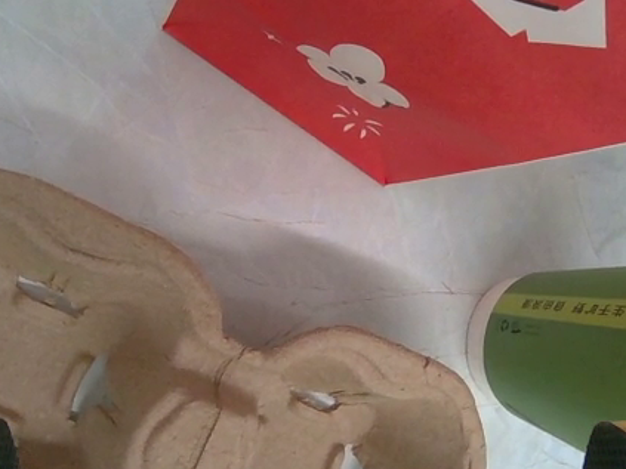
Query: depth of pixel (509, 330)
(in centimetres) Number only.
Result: 23.9
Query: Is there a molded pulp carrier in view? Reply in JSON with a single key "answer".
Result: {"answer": "yes"}
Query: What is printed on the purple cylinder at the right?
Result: The cylinder at the right is green, not purple, and it has a yellowish band with Chinese characters on it.
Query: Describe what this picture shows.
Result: A brown molded pulp carrier, a green cup-like object lying on its side and a red paper item with white designs are on a pale, marble-like surface.
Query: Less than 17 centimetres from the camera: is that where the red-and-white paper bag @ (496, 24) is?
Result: Yes
